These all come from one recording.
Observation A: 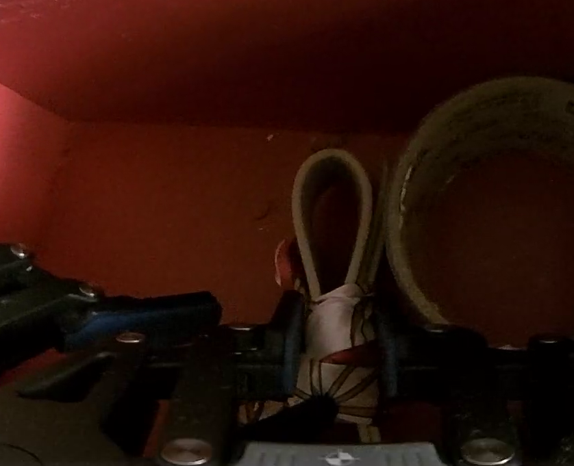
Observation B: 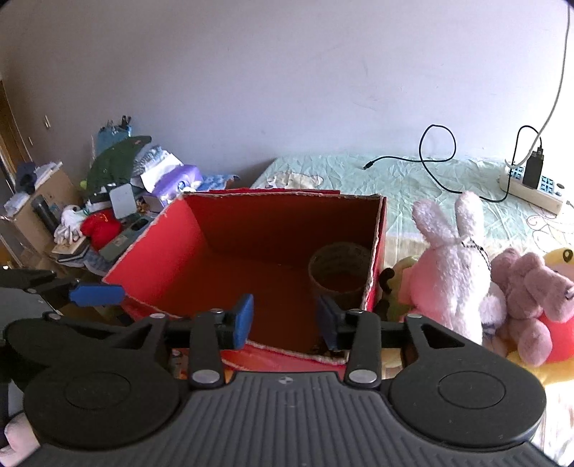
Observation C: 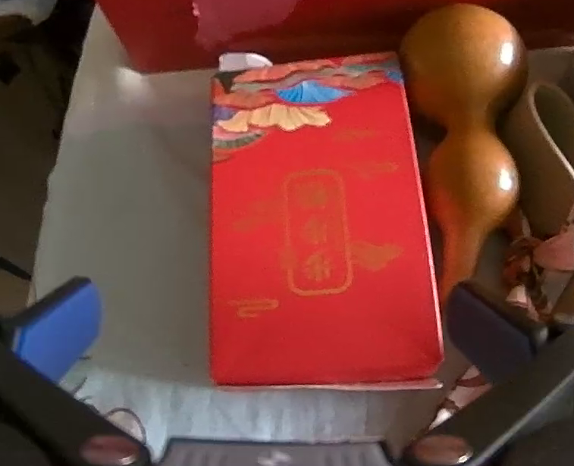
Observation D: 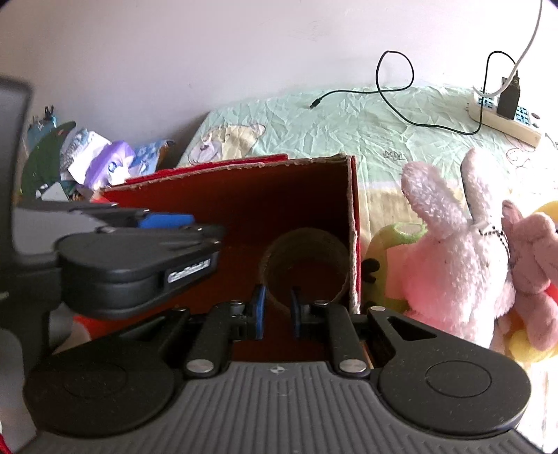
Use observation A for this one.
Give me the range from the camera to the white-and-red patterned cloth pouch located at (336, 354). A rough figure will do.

13 centimetres

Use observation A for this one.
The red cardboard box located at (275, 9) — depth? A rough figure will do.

13 centimetres

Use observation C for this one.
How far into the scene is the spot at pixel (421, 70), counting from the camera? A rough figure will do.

22 centimetres

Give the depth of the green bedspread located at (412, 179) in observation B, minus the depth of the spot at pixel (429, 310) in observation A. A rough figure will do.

38 centimetres

